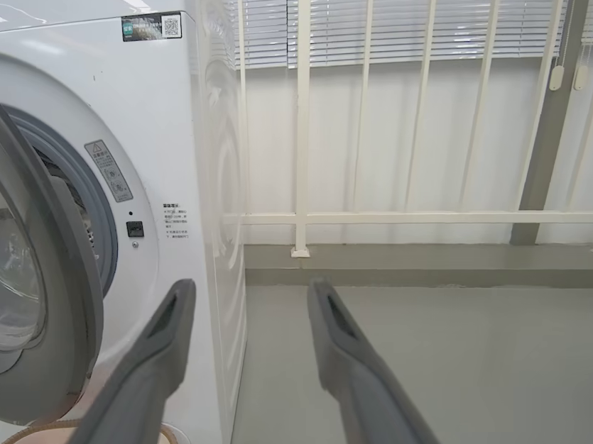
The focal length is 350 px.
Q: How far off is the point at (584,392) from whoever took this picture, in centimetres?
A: 77.5 cm
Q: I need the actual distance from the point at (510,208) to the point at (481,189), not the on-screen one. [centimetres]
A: 13.1 cm
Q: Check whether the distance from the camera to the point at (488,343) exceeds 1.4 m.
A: no
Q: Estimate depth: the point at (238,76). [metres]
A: 1.066 m
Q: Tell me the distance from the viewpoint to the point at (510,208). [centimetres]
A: 134.0 cm
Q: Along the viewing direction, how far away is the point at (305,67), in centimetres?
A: 102.0 cm
